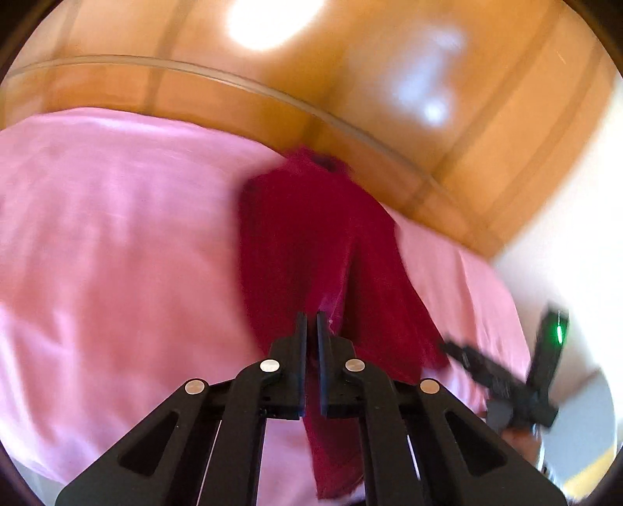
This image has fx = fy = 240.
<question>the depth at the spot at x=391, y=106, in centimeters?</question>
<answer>47.0 centimeters</answer>
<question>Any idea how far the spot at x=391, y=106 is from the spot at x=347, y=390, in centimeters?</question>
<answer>60.0 centimeters</answer>
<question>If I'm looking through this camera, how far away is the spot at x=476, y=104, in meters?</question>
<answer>0.443 meters</answer>
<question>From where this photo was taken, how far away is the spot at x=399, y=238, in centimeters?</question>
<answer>55.1 centimeters</answer>
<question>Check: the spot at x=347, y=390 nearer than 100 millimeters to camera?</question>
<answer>yes</answer>
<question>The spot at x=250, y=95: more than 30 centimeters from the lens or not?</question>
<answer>yes</answer>
